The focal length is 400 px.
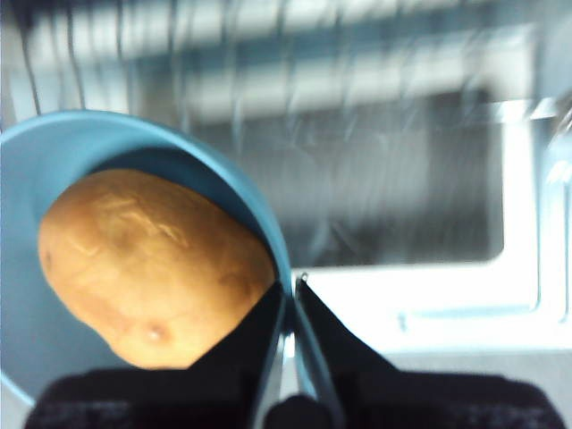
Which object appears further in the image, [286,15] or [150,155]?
[286,15]

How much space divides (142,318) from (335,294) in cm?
16.3

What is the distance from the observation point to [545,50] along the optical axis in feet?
0.727

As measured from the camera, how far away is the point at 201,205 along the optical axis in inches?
5.46

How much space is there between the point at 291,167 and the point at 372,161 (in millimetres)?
51

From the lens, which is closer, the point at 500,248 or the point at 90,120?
the point at 90,120

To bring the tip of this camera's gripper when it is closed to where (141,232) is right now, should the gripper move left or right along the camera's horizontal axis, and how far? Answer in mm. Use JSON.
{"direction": "left", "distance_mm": 48}

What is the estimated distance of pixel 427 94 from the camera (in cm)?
23.6

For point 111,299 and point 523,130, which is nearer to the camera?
point 111,299

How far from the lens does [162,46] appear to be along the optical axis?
248mm

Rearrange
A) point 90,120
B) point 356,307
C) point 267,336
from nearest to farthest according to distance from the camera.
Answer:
point 267,336
point 90,120
point 356,307

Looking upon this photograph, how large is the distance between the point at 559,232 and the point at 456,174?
69 millimetres

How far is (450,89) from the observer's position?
0.233m

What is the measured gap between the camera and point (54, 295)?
16.4cm

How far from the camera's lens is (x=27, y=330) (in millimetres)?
155

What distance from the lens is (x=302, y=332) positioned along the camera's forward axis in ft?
0.330

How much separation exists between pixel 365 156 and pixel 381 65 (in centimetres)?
5.3

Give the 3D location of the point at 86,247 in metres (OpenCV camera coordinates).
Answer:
(-0.065, 0.011, 0.127)

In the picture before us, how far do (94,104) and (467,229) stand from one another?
0.821ft

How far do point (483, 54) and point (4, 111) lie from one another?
30.7 cm

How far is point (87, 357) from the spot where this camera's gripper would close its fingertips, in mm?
94

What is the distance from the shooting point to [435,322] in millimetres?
262

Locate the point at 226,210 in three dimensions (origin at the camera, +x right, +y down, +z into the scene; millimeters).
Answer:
(-24, -1, 147)

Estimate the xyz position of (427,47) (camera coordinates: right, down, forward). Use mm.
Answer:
(76, -94, 230)

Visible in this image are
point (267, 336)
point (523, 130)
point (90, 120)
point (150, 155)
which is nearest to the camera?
point (267, 336)

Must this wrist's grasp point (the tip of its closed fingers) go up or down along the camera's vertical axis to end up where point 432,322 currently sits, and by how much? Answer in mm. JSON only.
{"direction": "down", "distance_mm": 45}

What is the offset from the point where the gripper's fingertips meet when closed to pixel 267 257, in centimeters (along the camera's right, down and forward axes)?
(-0.9, -1.0, 0.8)
